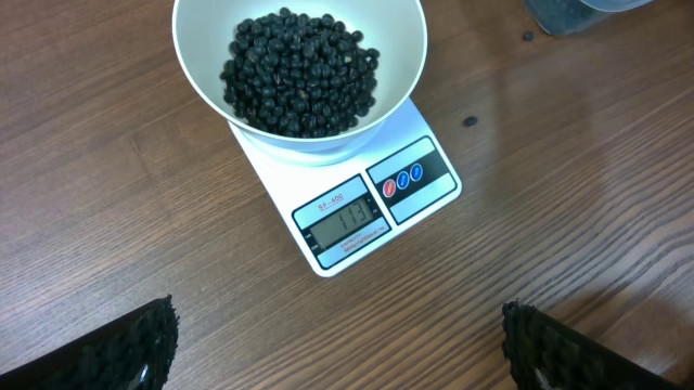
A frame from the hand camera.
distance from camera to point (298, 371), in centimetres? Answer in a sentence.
I'd estimate 28.2 cm.
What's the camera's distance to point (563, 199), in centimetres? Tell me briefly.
Roughly 34.5 cm.
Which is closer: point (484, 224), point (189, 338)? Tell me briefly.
Closer: point (189, 338)
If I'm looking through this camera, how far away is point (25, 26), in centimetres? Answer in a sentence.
I'd say 31.3 cm.
